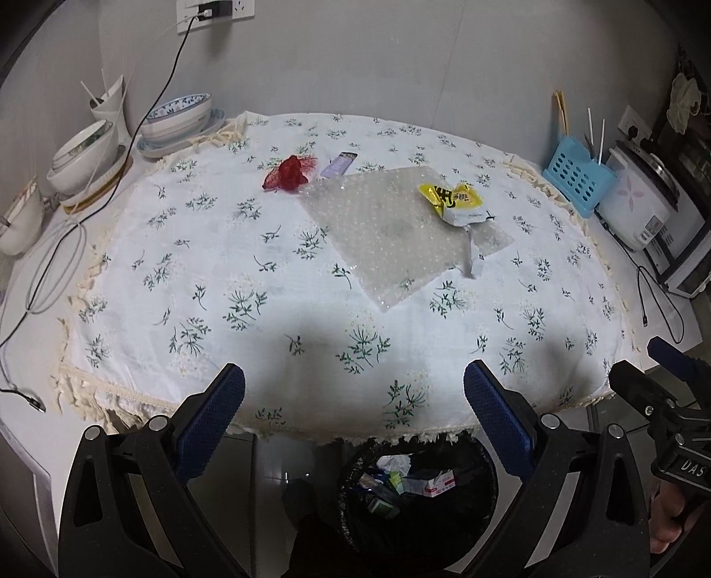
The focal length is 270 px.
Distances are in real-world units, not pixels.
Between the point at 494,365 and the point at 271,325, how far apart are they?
0.211 metres

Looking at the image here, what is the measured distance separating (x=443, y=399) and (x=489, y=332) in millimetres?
89

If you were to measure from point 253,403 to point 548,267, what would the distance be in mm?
398

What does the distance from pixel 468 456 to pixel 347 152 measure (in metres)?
0.558

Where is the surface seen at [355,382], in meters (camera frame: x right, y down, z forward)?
(0.002, 0.072, 0.213)

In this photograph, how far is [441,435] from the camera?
216 millimetres

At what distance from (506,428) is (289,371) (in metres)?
0.175

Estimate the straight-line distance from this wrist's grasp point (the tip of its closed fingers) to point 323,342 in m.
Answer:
0.101

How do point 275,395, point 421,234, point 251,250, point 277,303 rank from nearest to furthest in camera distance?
point 275,395 < point 277,303 < point 251,250 < point 421,234

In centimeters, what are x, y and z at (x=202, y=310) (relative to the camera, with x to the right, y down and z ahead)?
(-14.1, 1.7, 22.9)

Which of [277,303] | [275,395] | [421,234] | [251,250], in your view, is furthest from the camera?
[421,234]

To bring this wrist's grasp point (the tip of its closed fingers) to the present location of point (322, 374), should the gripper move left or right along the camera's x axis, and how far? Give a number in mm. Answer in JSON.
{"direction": "left", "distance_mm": 24}

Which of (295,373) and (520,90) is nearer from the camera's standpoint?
(295,373)

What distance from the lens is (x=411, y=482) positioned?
1.560 ft

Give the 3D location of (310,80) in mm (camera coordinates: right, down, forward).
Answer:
(-83, -417, 415)

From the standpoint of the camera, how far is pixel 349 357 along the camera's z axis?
22.4 cm

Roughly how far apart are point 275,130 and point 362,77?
0.662ft

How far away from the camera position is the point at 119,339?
7.74 inches

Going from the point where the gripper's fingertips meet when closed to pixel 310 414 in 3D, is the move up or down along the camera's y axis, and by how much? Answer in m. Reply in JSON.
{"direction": "down", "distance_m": 0.060}

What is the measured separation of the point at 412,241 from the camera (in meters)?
0.302

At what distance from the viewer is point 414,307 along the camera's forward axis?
0.842ft

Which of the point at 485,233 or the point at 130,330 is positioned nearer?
the point at 130,330

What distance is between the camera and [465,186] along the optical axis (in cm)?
35.2

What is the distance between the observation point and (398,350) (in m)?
0.231

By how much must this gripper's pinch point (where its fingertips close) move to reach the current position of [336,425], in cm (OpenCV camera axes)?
(-1.2, 6.9, 6.5)

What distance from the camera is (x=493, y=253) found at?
315mm

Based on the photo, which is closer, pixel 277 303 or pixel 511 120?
pixel 277 303
